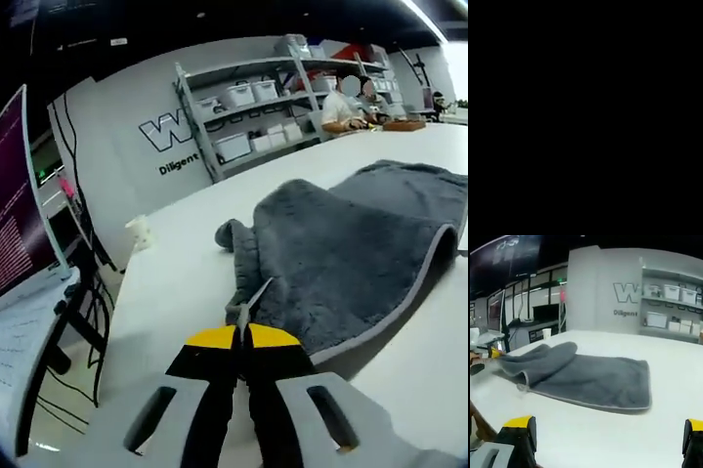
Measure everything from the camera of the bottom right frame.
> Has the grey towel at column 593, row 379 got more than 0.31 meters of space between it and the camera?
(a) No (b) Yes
(b)
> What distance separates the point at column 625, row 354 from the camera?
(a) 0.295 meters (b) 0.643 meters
(b)
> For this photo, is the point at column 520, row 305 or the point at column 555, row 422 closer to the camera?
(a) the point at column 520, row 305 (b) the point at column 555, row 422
(b)
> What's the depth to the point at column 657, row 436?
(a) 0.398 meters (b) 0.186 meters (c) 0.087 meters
(b)
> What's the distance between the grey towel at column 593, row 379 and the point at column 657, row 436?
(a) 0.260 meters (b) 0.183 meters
(a)
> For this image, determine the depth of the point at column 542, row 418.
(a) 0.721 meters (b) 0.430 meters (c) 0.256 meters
(c)
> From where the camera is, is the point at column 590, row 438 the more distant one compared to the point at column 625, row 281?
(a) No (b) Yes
(a)
